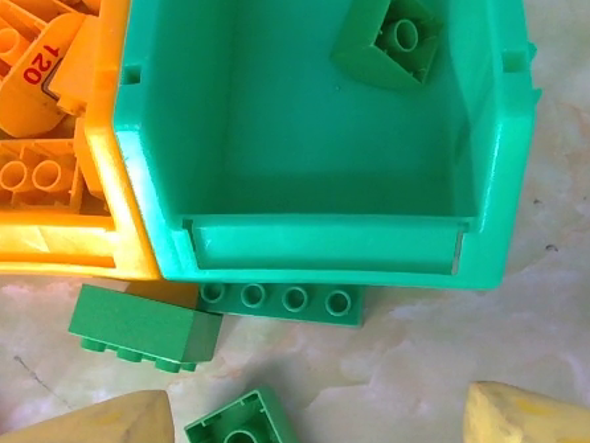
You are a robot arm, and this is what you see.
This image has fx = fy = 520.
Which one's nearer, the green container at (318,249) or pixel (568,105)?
the green container at (318,249)
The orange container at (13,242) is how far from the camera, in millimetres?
roughly 198mm
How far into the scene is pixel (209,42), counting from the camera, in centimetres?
roughly 21cm
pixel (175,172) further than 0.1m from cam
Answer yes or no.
yes
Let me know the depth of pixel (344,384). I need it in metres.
roughly 0.20m
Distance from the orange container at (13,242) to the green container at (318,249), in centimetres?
roughly 12cm
